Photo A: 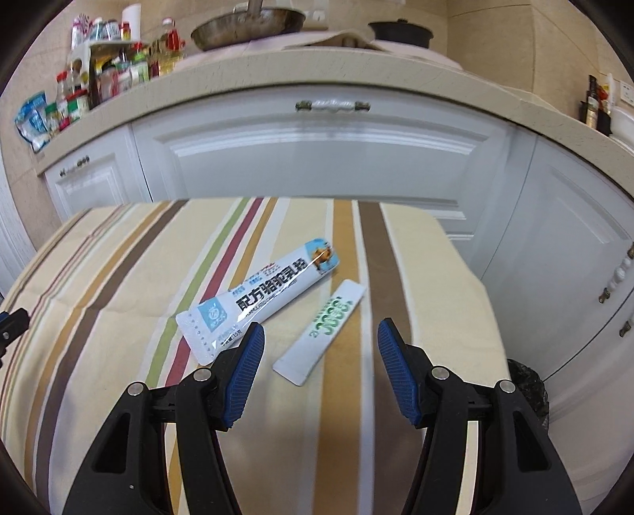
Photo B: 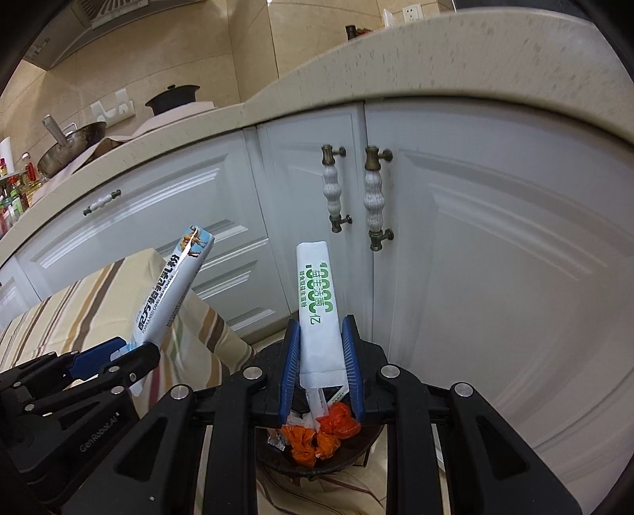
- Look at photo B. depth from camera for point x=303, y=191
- It's roughly 43.3 centimeters from the lens.
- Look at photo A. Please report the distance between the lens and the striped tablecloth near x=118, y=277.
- I'd say 20.5 centimeters.
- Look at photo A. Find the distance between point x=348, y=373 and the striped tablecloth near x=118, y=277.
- ~26.0 centimeters
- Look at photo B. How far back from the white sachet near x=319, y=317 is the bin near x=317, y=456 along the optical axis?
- The gap is 19.4 centimeters.
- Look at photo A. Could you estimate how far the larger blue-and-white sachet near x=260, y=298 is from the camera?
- I'd estimate 16.5 centimeters.
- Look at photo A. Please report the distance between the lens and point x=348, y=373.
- Somewhere near 14.3 centimeters.
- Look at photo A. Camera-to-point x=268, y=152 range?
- Somewhere near 38.8 centimeters.
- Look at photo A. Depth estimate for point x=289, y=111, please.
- It's about 33.9 centimeters away.
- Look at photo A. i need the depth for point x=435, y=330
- 16.4 centimeters from the camera.
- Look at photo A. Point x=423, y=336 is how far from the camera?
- The camera is 16.1 centimeters from point x=423, y=336.
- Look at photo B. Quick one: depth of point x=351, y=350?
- 9.1 centimeters or so.
